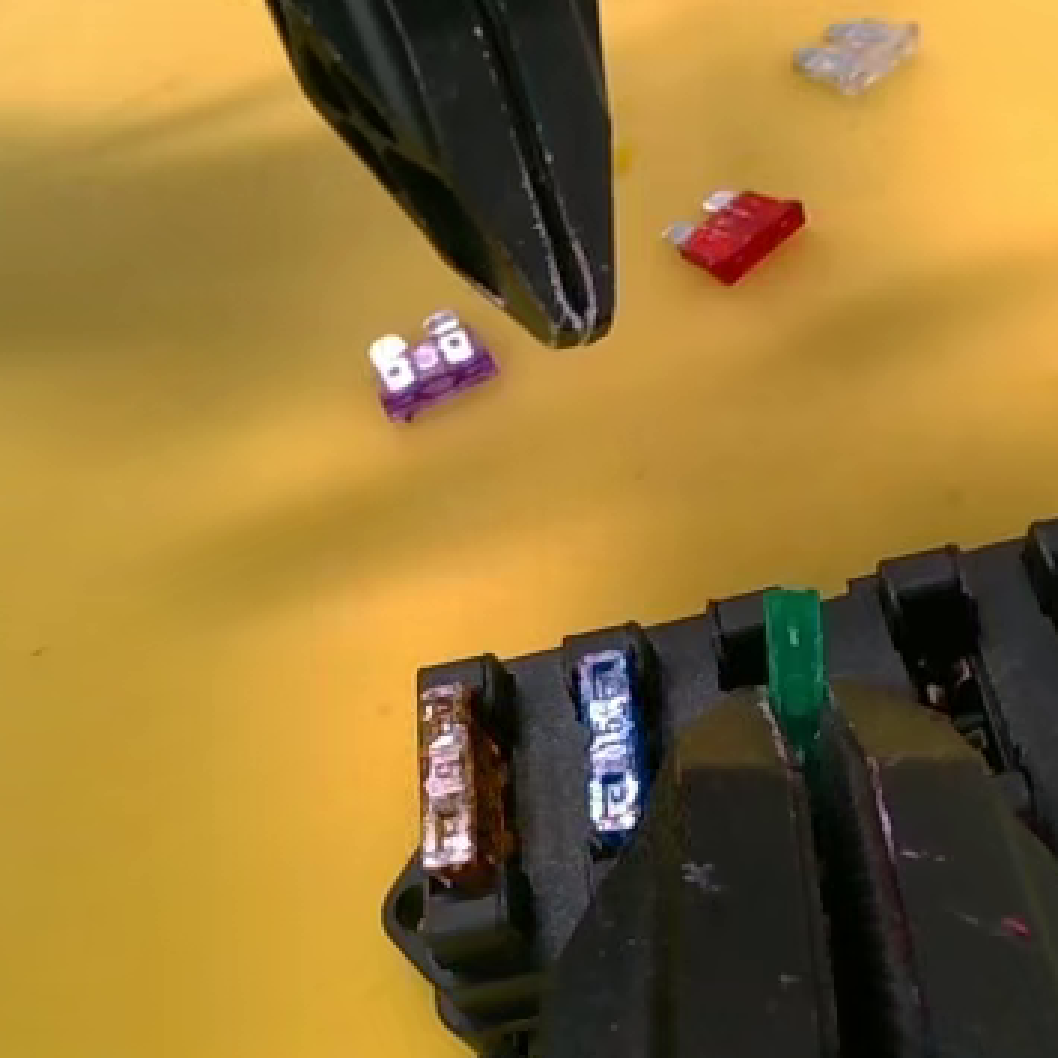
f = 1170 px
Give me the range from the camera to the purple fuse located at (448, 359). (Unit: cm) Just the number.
19.0
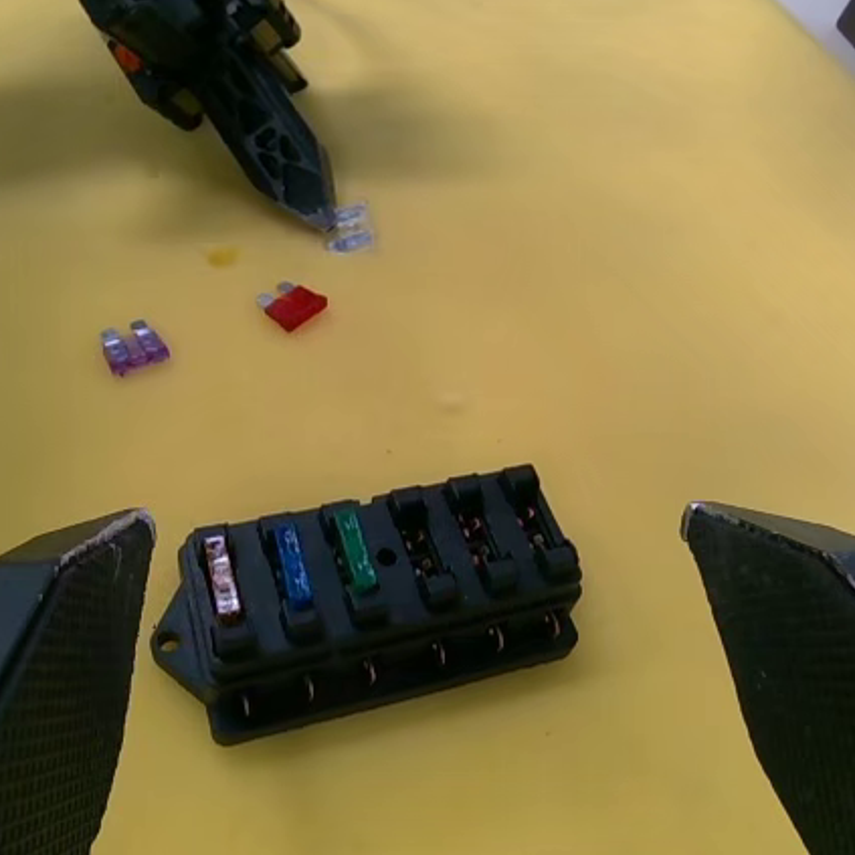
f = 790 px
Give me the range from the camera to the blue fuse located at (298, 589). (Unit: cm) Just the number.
18.4
